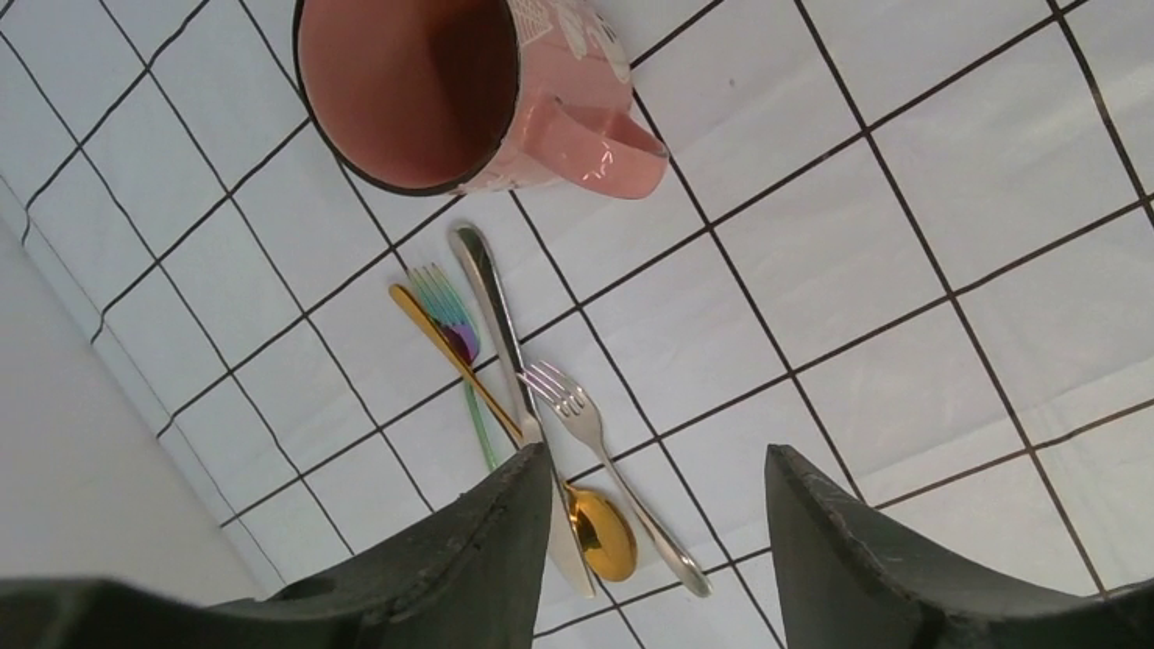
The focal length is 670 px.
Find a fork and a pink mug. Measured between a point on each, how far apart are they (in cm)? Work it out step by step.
Fork: pixel (562, 393), depth ≈ 37.5 cm
Pink mug: pixel (470, 92), depth ≈ 31.4 cm
Difference in the image plane ≈ 14.7 cm
Depth difference = 37.5 − 31.4 = 6.1 cm
Distance = √(difference in the image plane² + depth difference²) = √(14.7² + 6.1²) = 15.9 cm
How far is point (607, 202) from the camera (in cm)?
33.5
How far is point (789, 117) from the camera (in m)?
0.30
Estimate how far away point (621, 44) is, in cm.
30.3
